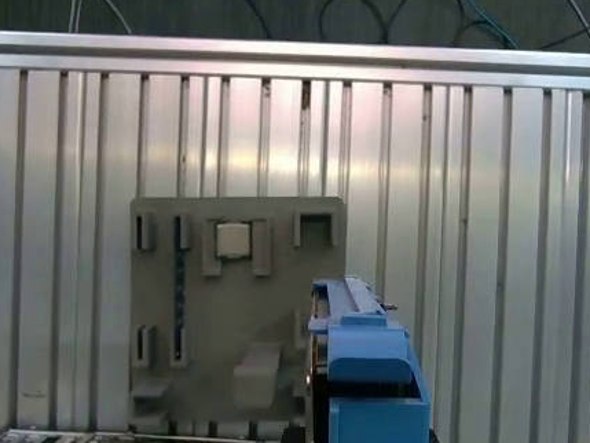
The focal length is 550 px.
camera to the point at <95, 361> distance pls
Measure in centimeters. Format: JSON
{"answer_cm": 54.3}
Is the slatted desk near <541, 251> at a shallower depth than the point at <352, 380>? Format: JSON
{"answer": false}
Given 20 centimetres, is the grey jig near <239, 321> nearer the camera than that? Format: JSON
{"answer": false}
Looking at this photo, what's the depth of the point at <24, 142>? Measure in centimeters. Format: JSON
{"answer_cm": 55.6}
